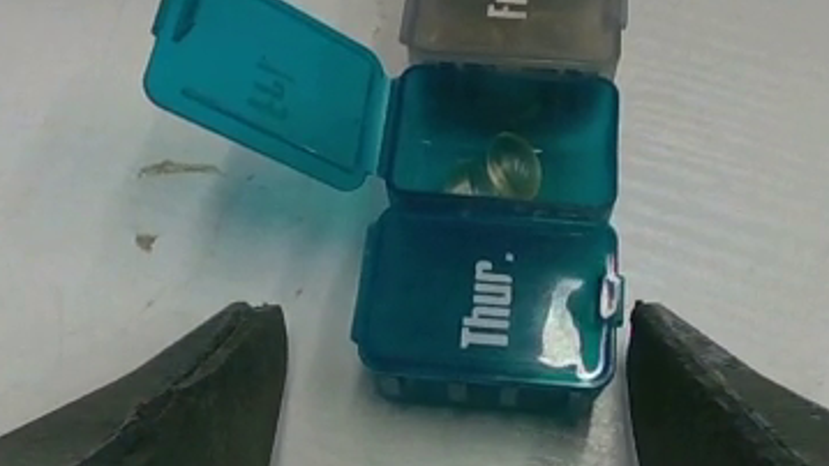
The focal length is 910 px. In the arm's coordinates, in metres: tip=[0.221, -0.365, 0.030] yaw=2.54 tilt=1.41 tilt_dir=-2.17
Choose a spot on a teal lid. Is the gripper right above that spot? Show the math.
Teal lid: pixel (243, 63)
Going straight down, the gripper lands at: (451, 326)
Gap right in the picture ≈ -0.030 m
Gap up in the picture ≈ 0.030 m
Picture right, in the arm's axes = (cos(yaw), sin(yaw)) = (cos(2.54), sin(2.54)) = (-0.824, 0.566)
Picture up, in the arm's axes = (-sin(yaw), cos(yaw)) = (-0.566, -0.824)
Move = gap right × picture right + gap up × picture up = -0.030 × (-0.824, 0.566) + 0.030 × (-0.566, -0.824) = (0.008, -0.042) m
Target = tip + move = (0.221, -0.365) + (0.008, -0.042) = (0.229, -0.407) m
Distance to move = √(0.008² + (-0.042)²) = 0.043 m
Lined up (within 0.02 m)? 0.043 ≥ 0.02, so no
